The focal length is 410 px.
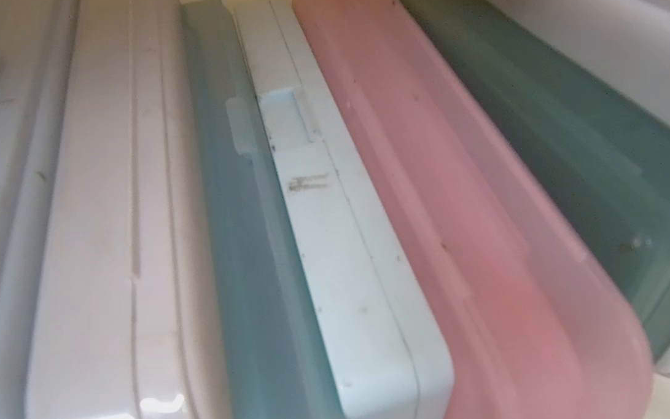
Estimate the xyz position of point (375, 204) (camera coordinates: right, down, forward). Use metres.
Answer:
(0.010, 0.000, 0.105)

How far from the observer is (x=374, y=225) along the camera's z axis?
10.0cm

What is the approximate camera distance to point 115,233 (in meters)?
0.088

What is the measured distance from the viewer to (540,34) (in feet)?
0.484

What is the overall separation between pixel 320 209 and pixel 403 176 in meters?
0.023

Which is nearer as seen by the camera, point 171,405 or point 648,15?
point 171,405

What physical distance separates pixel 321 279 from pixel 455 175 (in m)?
0.044

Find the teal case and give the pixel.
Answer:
(292, 412)

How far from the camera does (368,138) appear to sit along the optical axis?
0.118 m

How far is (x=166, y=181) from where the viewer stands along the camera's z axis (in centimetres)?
9.7

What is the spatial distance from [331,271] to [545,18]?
114mm

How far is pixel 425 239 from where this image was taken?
0.096 metres

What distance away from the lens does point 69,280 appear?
0.081m

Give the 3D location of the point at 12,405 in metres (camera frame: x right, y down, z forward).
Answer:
(-0.053, 0.031, 0.069)

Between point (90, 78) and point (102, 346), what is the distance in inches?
3.21

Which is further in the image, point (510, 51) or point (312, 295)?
point (510, 51)

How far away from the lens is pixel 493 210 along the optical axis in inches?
3.91

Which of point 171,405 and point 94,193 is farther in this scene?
point 94,193
